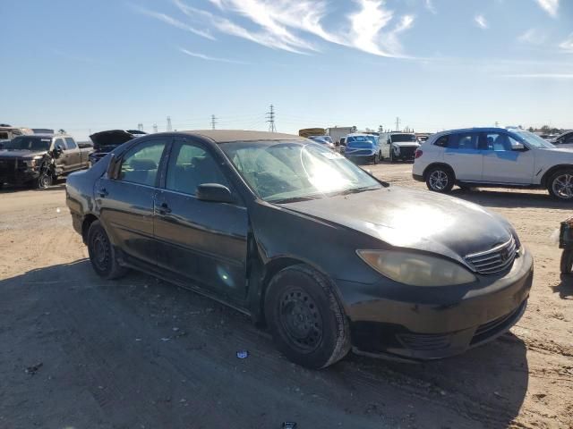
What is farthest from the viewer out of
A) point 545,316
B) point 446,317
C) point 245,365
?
point 545,316

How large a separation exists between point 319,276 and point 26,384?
2.12 meters

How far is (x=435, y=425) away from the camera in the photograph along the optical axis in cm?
250

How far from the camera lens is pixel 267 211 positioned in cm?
322

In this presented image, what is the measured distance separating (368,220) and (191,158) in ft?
5.86

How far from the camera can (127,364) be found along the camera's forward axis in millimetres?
3221

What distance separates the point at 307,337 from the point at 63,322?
234cm

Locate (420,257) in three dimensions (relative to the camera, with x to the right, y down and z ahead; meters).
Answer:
(0.80, 0.26, 2.66)

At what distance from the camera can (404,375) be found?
9.93 ft

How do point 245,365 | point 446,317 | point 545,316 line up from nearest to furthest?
point 446,317, point 245,365, point 545,316

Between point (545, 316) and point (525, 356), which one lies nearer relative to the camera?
point (525, 356)

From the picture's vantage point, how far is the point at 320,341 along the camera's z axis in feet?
9.58

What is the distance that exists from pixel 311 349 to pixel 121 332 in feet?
5.63

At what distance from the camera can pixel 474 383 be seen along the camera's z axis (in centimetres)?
290

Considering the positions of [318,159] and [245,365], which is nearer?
[245,365]

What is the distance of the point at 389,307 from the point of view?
262 centimetres

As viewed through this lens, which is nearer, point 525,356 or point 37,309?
point 525,356

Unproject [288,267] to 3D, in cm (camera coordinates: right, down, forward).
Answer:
(2, 36, 302)

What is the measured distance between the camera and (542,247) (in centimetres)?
609

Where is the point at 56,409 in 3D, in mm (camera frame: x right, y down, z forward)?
(-1407, 1198, 2711)

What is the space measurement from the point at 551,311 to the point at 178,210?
3.42 meters

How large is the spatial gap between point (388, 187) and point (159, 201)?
214 cm

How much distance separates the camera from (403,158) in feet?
88.1
